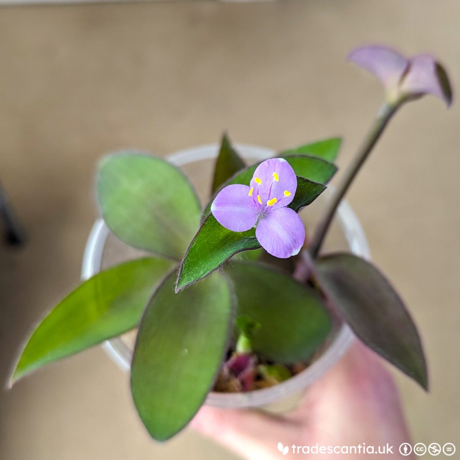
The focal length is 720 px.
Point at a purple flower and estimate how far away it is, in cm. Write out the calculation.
Pixel: (404, 73)
Edges: (350, 53), (451, 91)
Size in pixels = √((451 − 350)² + (91 − 53)²) = 108 px
Physical size ≈ 2.8 cm
Distance from the camera = focal length × physical size ÷ size in pixels = 720 × 2.8 ÷ 108 = 18.7 cm
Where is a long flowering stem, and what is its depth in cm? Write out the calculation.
Pixel: (351, 175)
Edges: (310, 255), (390, 105)
Size in pixels = √((390 − 310)² + (255 − 105)²) = 170 px
Physical size ≈ 4.6 cm
Distance from the camera = focal length × physical size ÷ size in pixels = 720 × 4.6 ÷ 170 = 19.5 cm
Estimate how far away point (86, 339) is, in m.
0.185
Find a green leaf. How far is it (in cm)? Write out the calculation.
Pixel: (179, 352)
Edges: (151, 435), (214, 274)
Size in pixels = √((214 − 151)² + (435 − 274)²) = 173 px
Physical size ≈ 4.3 cm
Distance from the camera = focal length × physical size ÷ size in pixels = 720 × 4.3 ÷ 173 = 17.9 cm
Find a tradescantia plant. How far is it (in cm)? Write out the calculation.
Pixel: (245, 290)
Edges: (13, 381), (451, 97)
Size in pixels = √((451 − 13)² + (381 − 97)²) = 522 px
Physical size ≈ 13.8 cm
Distance from the camera = focal length × physical size ÷ size in pixels = 720 × 13.8 ÷ 522 = 19.0 cm
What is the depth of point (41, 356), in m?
0.179
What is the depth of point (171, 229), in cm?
19.7
